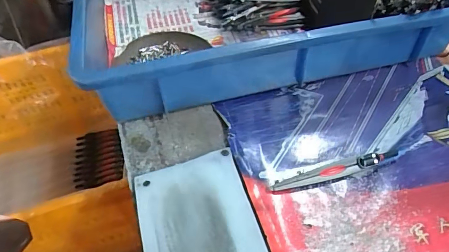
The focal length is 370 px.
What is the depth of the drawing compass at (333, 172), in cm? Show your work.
Opposite edges: (268, 188), (398, 154)
Actual span: about 12.7 cm
Span in the image = sqrt((398 - 268)^2 + (188 - 154)^2) = 134 px
Distance = focal length * actual span / span in the image = 370 * 12.7 / 134 = 35.1 cm
